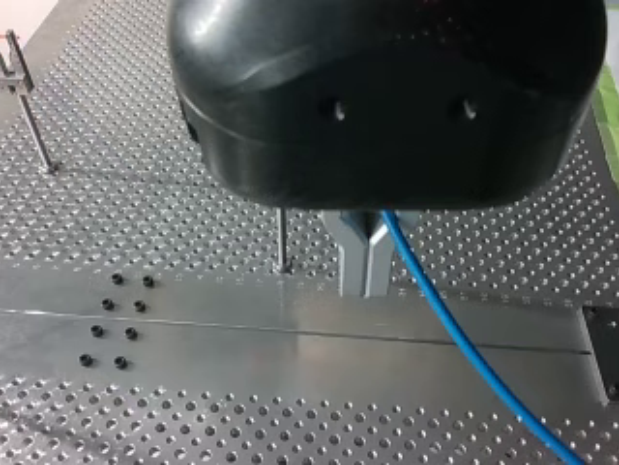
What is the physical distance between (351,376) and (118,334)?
21.2cm

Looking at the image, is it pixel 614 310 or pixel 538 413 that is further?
pixel 614 310

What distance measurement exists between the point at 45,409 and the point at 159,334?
0.355 ft

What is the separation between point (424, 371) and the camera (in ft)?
1.683

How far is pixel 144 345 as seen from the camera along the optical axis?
1.724 feet

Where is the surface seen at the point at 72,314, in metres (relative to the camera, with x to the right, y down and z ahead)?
(-0.219, 0.076, 0.546)

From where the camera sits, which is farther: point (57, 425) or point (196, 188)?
point (196, 188)

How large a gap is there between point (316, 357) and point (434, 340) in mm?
110

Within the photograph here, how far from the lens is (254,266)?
0.589 meters

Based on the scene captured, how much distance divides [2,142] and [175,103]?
0.686 ft

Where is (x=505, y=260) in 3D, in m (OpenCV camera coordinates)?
(0.202, 0.029, 0.602)

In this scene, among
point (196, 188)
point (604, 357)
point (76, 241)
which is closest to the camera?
point (604, 357)

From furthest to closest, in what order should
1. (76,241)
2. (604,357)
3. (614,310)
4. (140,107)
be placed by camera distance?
(140,107) → (76,241) → (614,310) → (604,357)

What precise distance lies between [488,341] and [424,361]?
0.065 metres

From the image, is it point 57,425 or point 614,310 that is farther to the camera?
point 614,310

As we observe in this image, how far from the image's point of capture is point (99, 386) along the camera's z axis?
0.497 meters

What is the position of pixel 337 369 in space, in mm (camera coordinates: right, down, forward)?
(25, 120, 513)

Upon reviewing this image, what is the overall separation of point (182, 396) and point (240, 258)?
6.04 inches

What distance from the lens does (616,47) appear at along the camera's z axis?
0.908m

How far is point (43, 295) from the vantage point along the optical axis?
0.560 meters

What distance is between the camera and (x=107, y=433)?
0.469 metres

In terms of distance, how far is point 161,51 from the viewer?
860 mm

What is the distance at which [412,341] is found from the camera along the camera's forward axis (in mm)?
535
